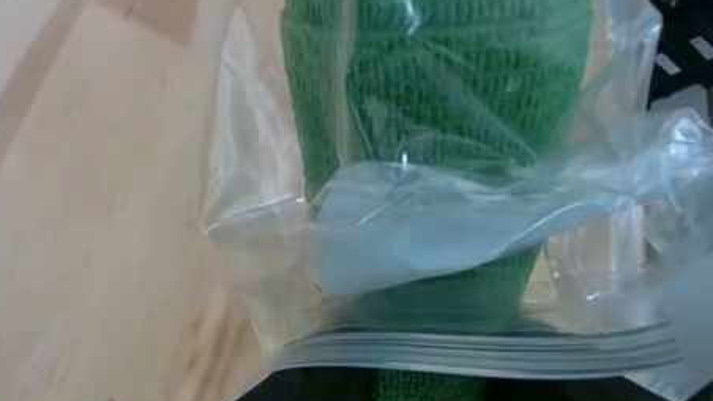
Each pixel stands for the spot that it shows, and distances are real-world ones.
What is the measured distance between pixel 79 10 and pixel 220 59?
59 mm

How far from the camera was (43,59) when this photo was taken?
205mm

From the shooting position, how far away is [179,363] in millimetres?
199

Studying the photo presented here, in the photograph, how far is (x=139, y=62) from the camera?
226 millimetres

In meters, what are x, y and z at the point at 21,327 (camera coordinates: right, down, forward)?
(-0.117, 0.044, 0.176)

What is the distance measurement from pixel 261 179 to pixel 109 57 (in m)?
0.081

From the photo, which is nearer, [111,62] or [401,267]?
[401,267]

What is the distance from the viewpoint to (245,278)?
8.69 inches

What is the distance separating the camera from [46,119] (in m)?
0.200

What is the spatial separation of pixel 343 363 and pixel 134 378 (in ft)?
0.497

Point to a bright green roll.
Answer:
(439, 81)

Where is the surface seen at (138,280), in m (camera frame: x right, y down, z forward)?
(-0.086, 0.032, 0.201)

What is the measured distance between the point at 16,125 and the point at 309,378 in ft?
0.601

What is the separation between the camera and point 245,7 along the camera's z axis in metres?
0.262

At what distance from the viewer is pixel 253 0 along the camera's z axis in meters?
0.266

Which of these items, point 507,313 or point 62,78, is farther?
point 62,78

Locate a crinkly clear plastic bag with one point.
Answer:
[597, 193]

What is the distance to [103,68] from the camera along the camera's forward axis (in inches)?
8.53

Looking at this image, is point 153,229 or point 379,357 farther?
point 153,229
